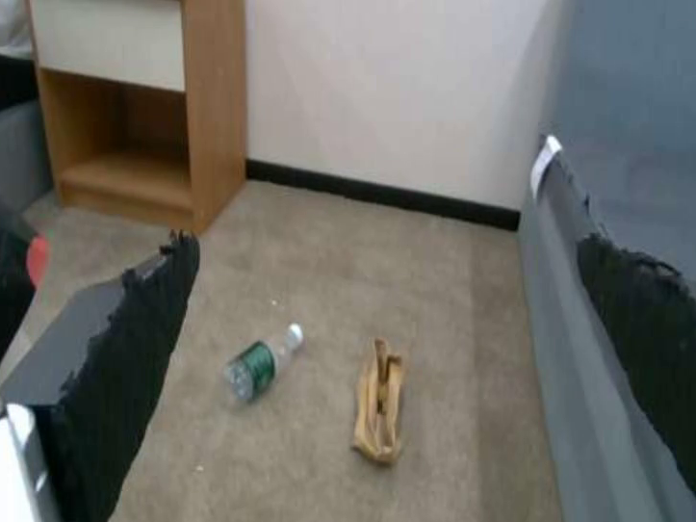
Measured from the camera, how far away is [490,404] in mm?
868

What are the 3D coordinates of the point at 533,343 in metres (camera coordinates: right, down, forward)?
(0.376, 0.124, 0.946)

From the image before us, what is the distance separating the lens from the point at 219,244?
3.851ft

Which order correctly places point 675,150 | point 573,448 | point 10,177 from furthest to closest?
point 10,177, point 675,150, point 573,448

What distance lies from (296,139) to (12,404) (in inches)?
54.00

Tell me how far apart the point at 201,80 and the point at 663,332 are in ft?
3.78

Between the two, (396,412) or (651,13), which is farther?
(651,13)

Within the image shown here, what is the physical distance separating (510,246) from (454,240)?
15.6cm

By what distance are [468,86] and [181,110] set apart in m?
0.84

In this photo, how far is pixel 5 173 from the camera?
1.12m

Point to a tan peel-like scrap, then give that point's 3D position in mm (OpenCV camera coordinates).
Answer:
(378,399), at (54, 178, 816)

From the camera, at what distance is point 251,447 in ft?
2.48

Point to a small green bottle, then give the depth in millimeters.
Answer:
[262, 365], 810 millimeters

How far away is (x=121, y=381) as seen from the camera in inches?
3.45

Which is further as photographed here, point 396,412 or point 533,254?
point 533,254

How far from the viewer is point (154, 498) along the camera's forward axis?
0.68 m

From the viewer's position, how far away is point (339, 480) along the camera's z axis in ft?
2.39

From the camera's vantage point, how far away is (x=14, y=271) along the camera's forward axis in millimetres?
376

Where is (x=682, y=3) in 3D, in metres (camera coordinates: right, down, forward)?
(0.693, -0.401, 0.953)
